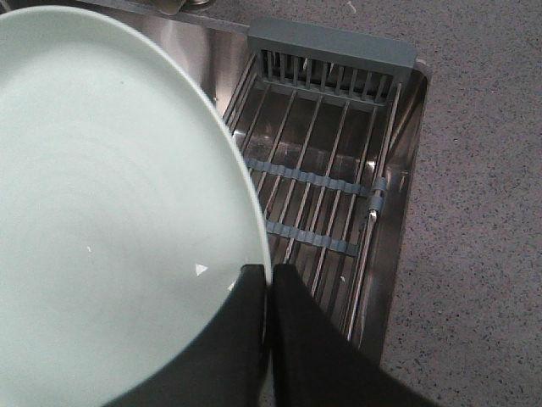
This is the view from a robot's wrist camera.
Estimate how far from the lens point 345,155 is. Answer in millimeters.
491 mm
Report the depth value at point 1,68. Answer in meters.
0.157 m
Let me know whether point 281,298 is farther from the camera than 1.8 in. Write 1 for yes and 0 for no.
1
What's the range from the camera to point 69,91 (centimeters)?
15.3 cm
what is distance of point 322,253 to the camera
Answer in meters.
0.420 m
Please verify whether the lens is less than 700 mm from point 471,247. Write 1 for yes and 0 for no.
1
